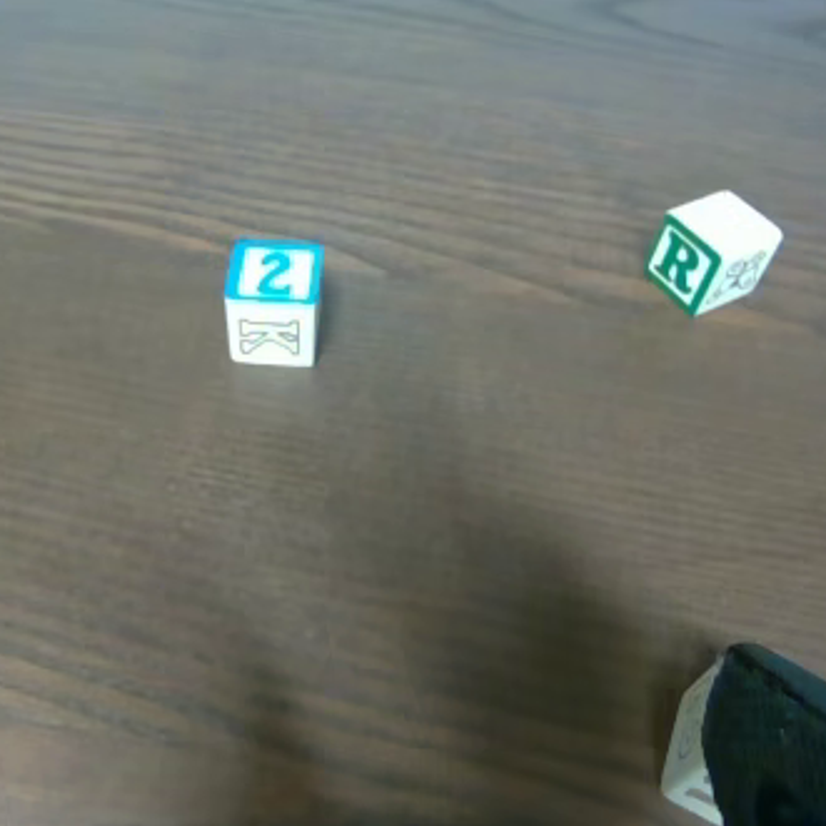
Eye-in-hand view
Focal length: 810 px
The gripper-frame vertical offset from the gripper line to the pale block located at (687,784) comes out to 9.3cm down.
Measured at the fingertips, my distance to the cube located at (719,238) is 25.0cm.
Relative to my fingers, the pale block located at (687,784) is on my right.
